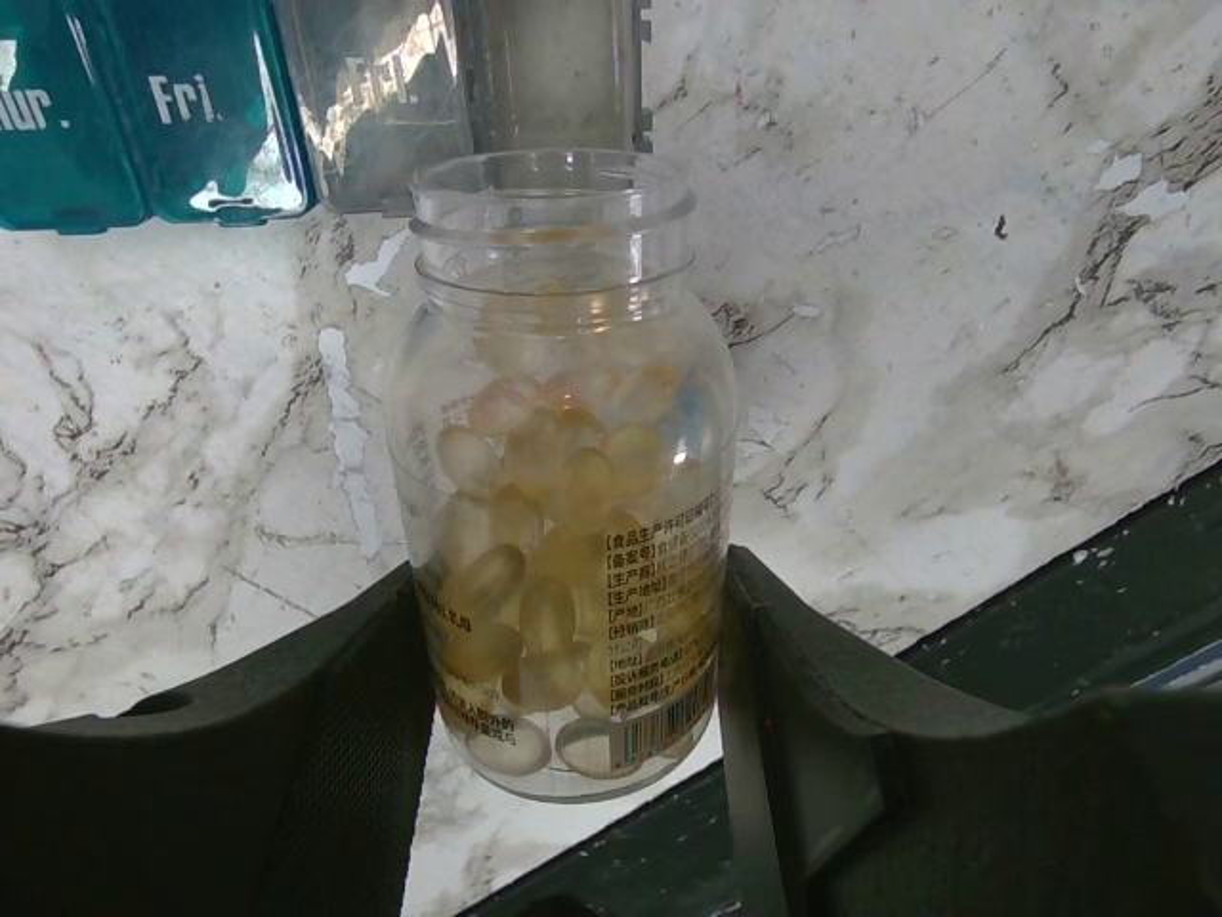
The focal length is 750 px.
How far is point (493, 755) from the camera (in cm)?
11.6
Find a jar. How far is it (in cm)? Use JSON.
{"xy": [562, 390], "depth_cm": 9.2}
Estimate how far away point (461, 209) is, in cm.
8.9
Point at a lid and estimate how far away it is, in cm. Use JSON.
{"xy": [65, 170], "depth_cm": 12.4}
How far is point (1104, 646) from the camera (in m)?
0.220
